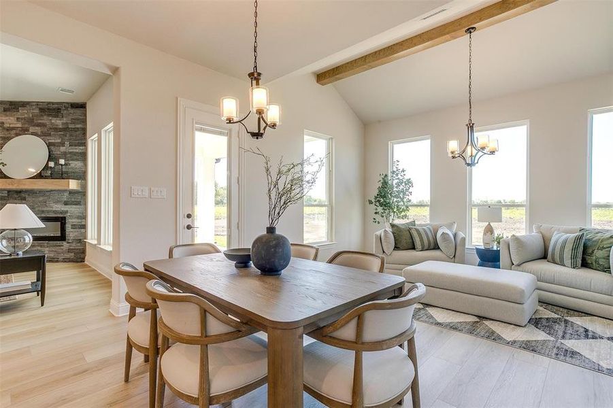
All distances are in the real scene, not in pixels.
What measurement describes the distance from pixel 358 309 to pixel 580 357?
7.63 ft

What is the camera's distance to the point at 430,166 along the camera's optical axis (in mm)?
5543

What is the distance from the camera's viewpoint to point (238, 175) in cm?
411

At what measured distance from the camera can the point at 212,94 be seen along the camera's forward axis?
3854 mm

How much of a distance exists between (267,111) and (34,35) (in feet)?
7.26

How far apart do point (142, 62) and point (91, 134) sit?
10.4 feet

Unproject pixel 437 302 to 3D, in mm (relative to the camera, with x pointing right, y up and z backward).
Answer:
(1465, -1110, -3385)

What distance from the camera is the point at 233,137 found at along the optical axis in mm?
4074

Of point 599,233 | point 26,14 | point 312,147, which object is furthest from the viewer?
point 312,147

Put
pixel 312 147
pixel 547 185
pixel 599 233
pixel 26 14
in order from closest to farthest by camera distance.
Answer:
pixel 26 14
pixel 599 233
pixel 547 185
pixel 312 147

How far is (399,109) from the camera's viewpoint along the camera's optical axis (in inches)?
224

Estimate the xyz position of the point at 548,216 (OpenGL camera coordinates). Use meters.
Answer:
(3.46, -0.18, -4.33)

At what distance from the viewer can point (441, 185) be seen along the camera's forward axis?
5383mm

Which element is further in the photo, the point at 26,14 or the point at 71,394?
the point at 26,14

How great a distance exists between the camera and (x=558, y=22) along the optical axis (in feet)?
11.7

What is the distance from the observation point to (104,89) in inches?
194

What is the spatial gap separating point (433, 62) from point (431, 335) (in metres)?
3.88

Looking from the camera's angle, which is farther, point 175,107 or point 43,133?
point 43,133

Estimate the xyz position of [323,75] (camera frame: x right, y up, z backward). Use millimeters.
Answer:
(297, 2249, -5266)

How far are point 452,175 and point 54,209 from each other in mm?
7393

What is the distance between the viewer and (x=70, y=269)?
522 centimetres

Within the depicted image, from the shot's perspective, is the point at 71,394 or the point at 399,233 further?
the point at 399,233

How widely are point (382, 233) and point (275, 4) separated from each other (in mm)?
3437
